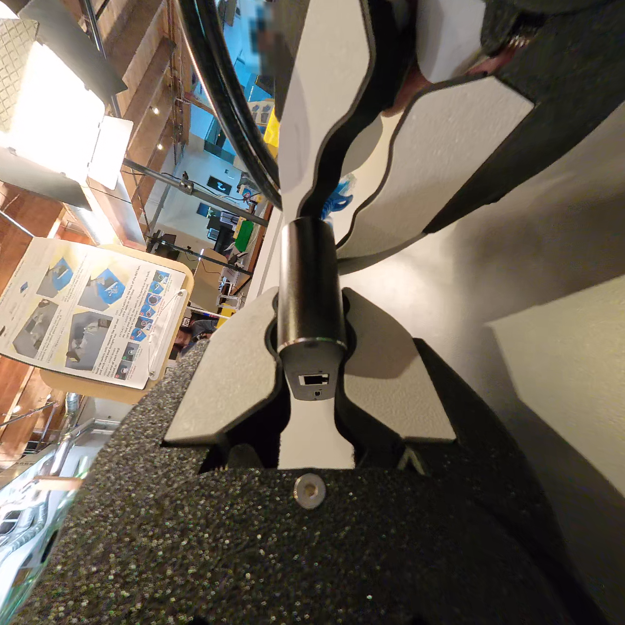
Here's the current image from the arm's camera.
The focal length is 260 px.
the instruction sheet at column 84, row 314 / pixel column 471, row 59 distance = 29.7 inches
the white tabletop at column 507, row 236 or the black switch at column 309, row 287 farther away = the white tabletop
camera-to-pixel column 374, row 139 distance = 5.2 inches
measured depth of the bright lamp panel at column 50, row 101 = 20.7 inches
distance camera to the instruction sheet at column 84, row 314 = 23.0 inches
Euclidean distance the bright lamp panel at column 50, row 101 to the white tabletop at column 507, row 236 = 32.7 inches
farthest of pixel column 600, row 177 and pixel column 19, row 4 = pixel column 19, row 4
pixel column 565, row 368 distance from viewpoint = 3.6 inches
